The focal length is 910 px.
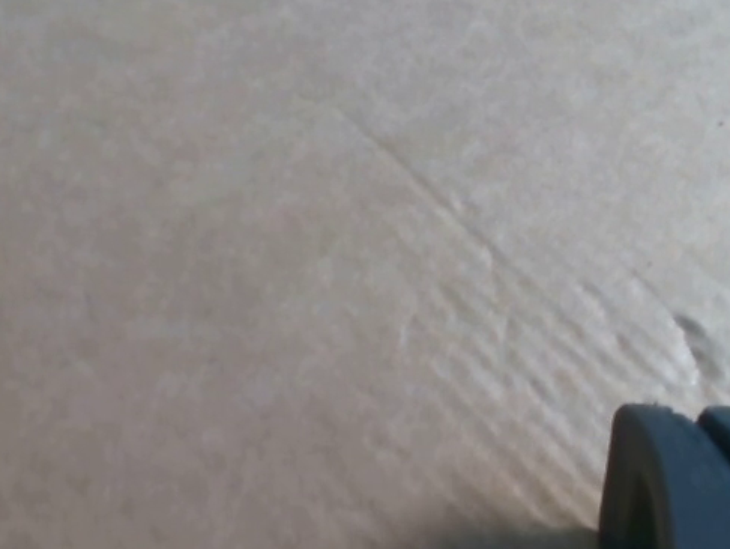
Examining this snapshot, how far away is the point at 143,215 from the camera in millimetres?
137

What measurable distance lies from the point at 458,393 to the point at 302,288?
1.08 inches

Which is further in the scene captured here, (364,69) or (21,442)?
(364,69)

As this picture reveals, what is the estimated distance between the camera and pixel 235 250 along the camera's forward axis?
0.136 meters

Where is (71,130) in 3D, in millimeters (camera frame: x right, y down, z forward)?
(-46, -23, 144)

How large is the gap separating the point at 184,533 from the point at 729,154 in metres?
0.115

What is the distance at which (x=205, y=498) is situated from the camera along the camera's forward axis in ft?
0.376

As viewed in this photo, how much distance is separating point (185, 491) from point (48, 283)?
1.44 inches

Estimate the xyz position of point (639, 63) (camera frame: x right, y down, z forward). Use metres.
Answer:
(0.052, -0.040, 0.176)

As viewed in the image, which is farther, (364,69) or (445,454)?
(364,69)

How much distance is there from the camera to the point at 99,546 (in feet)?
0.359

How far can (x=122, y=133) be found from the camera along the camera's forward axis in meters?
0.145

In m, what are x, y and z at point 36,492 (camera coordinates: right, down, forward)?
(-0.040, 0.027, 0.112)

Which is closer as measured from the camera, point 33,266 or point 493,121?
point 33,266

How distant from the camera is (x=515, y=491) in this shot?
122 mm

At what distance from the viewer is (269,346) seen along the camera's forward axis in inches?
5.04

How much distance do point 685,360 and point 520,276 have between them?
2.7 cm

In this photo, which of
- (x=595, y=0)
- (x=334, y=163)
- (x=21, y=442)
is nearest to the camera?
(x=21, y=442)

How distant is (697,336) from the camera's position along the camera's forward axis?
142 millimetres

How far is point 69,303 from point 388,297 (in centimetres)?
4.6

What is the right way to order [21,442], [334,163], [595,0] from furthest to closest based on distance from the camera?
[595,0], [334,163], [21,442]

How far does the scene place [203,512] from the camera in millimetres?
114

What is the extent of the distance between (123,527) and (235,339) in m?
0.030
